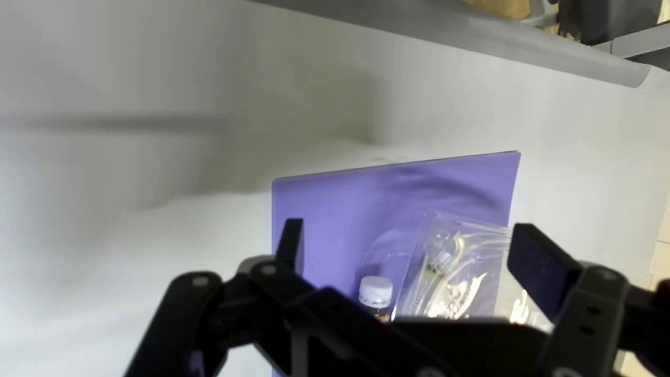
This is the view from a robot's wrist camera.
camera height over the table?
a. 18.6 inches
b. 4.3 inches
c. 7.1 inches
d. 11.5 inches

c

